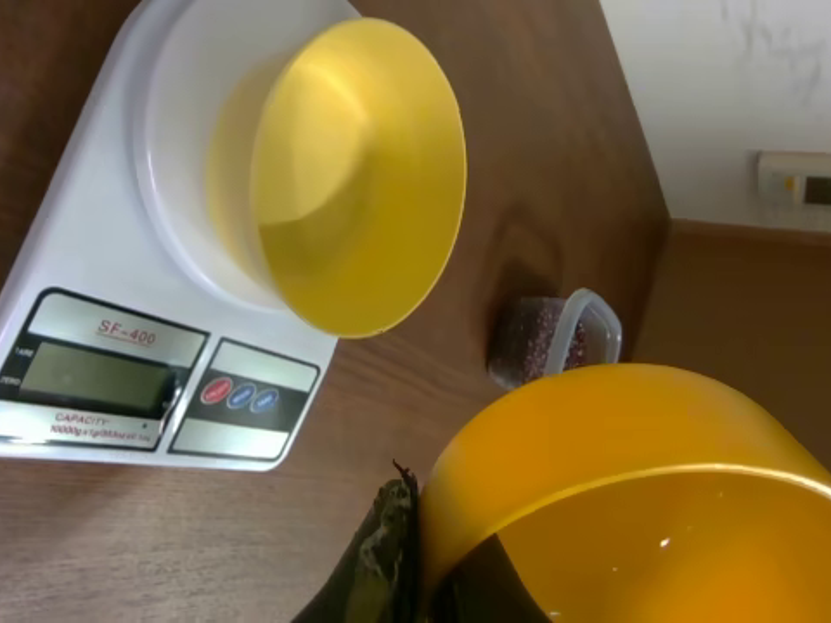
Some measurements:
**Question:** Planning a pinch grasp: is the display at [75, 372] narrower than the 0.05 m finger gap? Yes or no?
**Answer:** Yes.

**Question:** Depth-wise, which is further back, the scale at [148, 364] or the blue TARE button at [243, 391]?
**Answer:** The blue TARE button.

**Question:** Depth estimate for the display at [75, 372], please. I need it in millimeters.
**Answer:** Approximately 204 mm.

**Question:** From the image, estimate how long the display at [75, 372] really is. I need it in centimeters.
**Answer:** Approximately 4.9 cm.

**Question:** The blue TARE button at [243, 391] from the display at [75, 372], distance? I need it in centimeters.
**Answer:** Approximately 7.6 cm.

